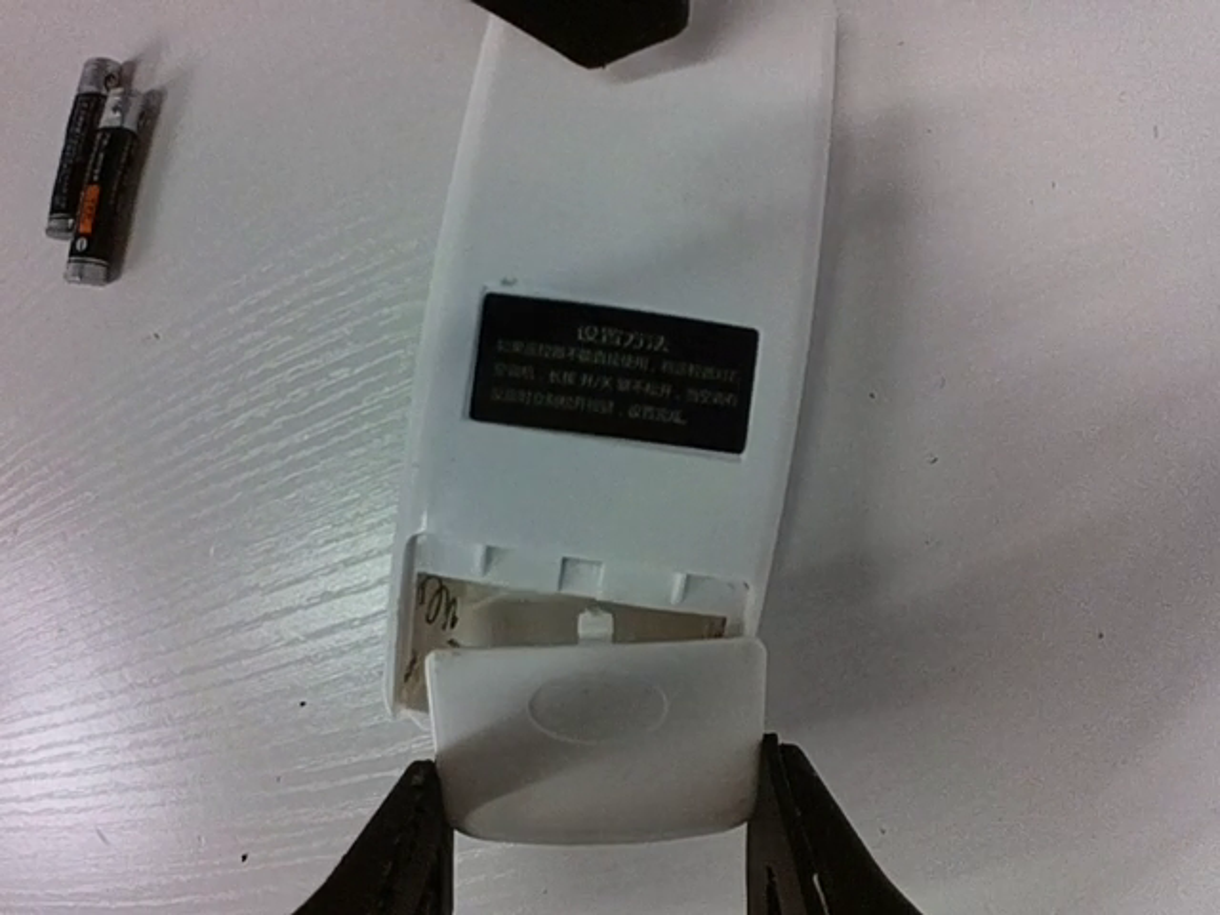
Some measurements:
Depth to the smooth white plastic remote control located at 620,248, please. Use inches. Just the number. 3.4
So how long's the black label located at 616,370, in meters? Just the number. 0.037
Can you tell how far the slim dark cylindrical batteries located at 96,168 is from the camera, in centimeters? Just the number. 9.8
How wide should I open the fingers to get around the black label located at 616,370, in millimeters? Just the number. 17
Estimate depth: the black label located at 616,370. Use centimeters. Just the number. 8.6
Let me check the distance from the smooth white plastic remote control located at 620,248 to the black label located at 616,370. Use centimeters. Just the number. 1.7
